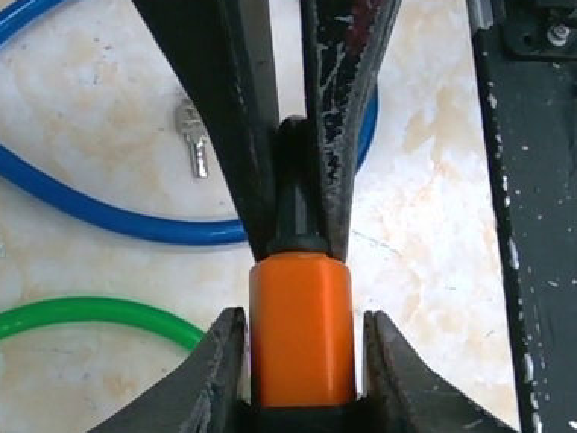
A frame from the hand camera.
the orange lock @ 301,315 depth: 11.3 cm
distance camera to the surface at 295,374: 11.1 cm
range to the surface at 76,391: 30.7 cm
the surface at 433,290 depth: 35.6 cm
